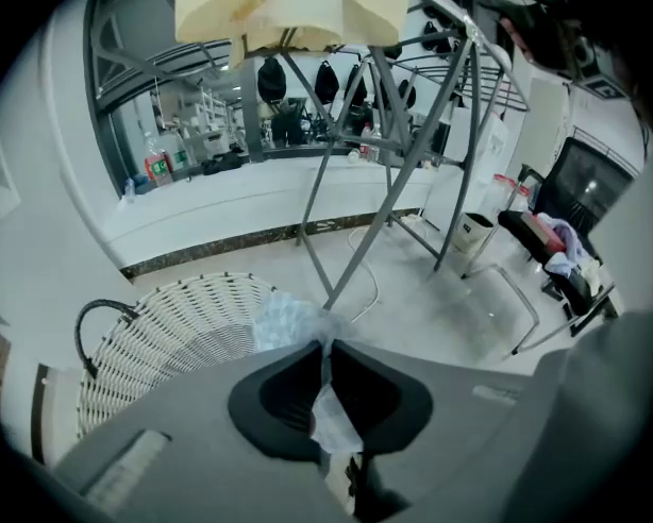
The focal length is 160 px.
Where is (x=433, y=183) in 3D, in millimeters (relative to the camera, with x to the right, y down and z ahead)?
(791, -579, 992)

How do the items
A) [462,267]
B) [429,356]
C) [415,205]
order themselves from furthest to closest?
1. [415,205]
2. [462,267]
3. [429,356]

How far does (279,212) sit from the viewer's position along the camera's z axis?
0.792 m

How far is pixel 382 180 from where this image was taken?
85.2 cm

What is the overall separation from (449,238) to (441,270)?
0.809 ft

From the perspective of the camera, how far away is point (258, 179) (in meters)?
0.668

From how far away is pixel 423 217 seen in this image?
1159mm

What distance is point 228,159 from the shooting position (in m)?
0.705

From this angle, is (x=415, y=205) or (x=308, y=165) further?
(x=415, y=205)

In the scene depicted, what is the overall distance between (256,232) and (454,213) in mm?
928

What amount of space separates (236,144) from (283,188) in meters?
0.543

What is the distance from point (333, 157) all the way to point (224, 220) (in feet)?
2.370

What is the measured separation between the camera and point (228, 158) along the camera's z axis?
70.3 centimetres

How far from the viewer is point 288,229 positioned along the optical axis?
87.9 centimetres

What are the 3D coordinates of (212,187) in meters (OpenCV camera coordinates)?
(-0.530, -0.344, 0.613)

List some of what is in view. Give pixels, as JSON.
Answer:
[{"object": "pale garment", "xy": [279, 320]}]

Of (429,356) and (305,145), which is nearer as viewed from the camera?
(429,356)

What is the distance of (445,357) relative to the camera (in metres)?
0.455
